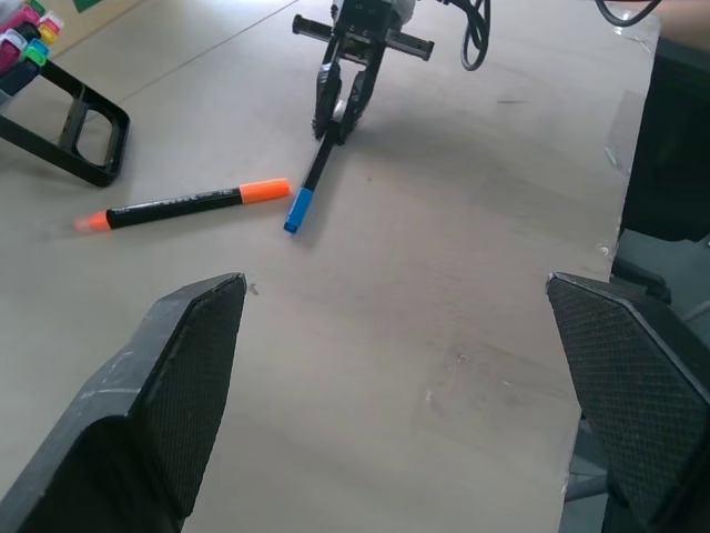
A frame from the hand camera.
Is pixel 523,514 less than 280 mm away from where the picture was taken? (Y/N)
Y
What's the difference between how far pixel 202,247 is and how far pixel 427,403 is from the camera? Roughly is fine.
48 mm
Report the point-to-point distance between pixel 191,265 and pixel 181,177. Roughly is fine.
80 mm
camera to pixel 40,248 longer than camera to pixel 181,177? (Y/N)
N
Pixel 40,248 to pixel 478,359, how far? Roughly is fine.
251 mm
Can you tell how far pixel 478,359 is from the camera? Roughly is fine.
227 mm
Give me the direct distance from pixel 202,247 to pixel 523,514. Roughly is fine.
212 mm
